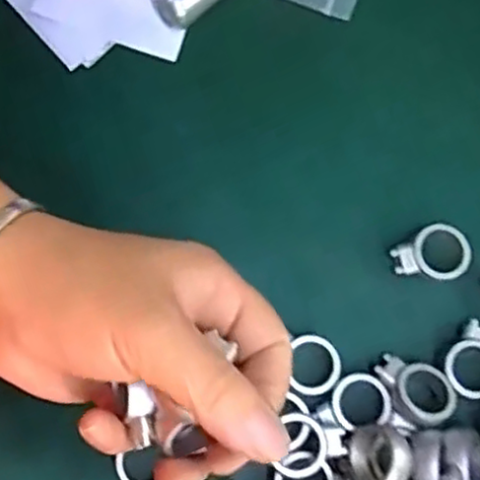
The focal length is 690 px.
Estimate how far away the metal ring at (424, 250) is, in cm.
31.4
